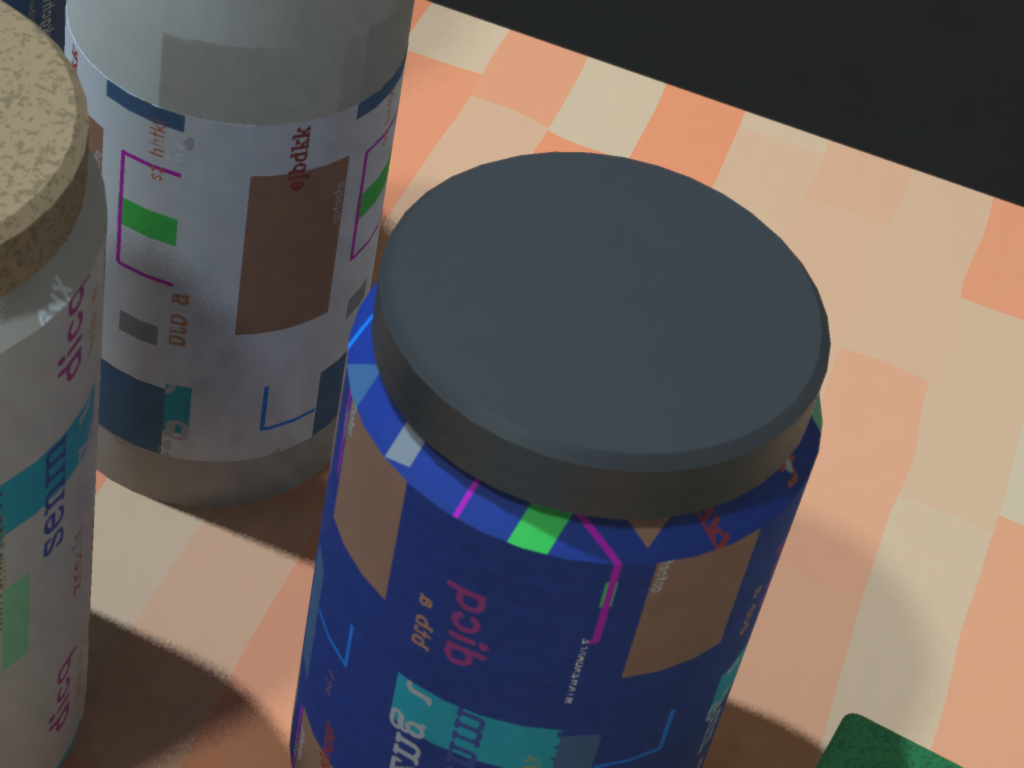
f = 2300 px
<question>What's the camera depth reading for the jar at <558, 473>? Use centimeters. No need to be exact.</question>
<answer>35 cm.</answer>
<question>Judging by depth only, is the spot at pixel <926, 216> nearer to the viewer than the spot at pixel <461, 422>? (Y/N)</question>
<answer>N.</answer>
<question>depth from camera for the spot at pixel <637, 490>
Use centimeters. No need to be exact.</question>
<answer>35 cm.</answer>
